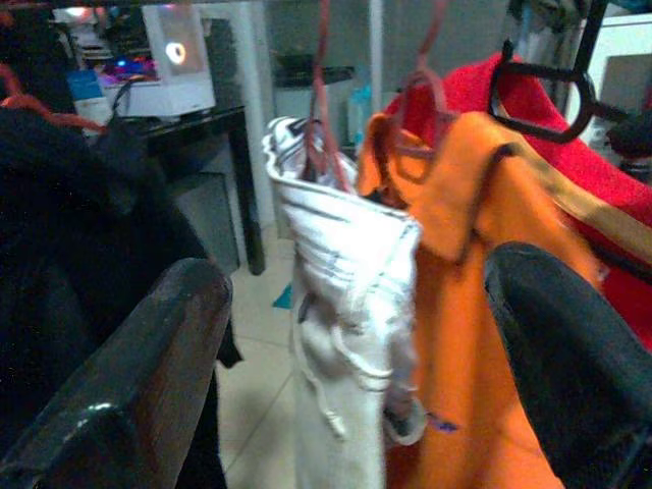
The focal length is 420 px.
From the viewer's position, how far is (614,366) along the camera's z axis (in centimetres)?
6.0

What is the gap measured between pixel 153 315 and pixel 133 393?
1.5 centimetres

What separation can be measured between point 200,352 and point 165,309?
0.046ft

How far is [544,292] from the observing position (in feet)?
0.250

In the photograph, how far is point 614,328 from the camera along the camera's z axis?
6.5 centimetres

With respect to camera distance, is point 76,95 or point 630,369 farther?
point 76,95

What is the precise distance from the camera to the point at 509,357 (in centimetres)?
9.1

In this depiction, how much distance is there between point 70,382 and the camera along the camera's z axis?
0.207 ft

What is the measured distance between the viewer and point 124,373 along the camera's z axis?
6.1 centimetres

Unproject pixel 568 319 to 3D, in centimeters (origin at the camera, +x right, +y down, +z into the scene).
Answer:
(4.1, 1.2, 7.0)

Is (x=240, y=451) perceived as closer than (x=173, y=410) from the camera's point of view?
No

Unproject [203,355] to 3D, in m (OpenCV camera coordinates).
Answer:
(-0.026, 0.022, 0.085)

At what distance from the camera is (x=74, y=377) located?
0.209 feet

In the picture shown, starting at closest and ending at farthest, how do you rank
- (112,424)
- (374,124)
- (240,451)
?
(112,424), (374,124), (240,451)

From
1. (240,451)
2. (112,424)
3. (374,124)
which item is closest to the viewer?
(112,424)

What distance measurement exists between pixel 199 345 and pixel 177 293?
0.012 metres

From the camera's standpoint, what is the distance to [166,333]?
0.070 metres

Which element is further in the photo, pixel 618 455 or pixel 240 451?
pixel 240 451

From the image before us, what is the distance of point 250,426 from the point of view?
0.953 metres

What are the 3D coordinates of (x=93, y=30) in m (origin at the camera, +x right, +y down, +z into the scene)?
(-0.638, -0.589, 1.115)

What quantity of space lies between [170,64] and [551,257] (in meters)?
1.144
